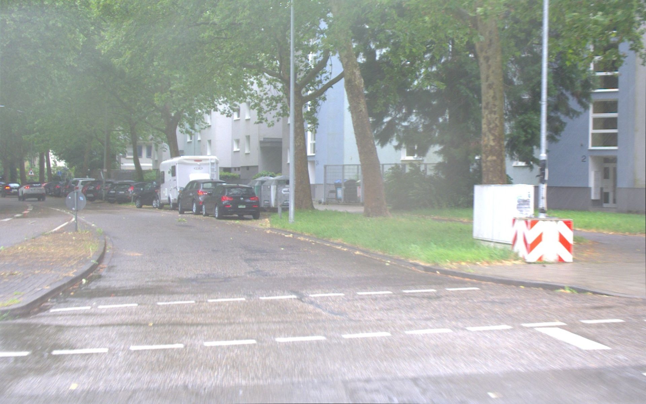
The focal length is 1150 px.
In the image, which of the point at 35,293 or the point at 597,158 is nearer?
the point at 35,293

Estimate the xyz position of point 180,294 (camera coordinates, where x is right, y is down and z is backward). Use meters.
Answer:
(-1.71, 1.17, -14.08)

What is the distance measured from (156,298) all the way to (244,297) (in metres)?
1.52

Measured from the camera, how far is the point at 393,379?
8894 millimetres

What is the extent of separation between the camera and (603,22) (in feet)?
68.9

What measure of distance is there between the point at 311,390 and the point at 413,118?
46937 mm

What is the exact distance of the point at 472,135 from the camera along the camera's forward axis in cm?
4679

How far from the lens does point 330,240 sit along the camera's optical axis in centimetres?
2802

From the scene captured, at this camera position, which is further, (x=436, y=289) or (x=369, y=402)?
(x=436, y=289)

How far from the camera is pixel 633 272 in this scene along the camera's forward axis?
1794 cm

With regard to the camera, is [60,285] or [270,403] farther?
[60,285]

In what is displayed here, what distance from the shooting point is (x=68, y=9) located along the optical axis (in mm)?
60750

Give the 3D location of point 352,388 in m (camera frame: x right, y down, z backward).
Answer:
(0.23, 1.38, -8.41)

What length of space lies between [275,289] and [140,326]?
9.49 feet

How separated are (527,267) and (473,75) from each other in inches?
1065

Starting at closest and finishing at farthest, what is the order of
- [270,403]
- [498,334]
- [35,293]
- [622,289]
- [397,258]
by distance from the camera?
[270,403]
[498,334]
[35,293]
[622,289]
[397,258]

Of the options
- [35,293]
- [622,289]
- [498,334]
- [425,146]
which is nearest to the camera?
[498,334]

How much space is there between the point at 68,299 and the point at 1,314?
0.80 m

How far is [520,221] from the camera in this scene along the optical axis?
66.4 feet

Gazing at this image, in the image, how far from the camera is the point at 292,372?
363 inches

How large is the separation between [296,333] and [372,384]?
316 centimetres

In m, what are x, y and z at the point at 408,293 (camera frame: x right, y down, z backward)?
(1.21, 1.30, -15.84)

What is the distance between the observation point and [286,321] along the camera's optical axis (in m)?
13.0
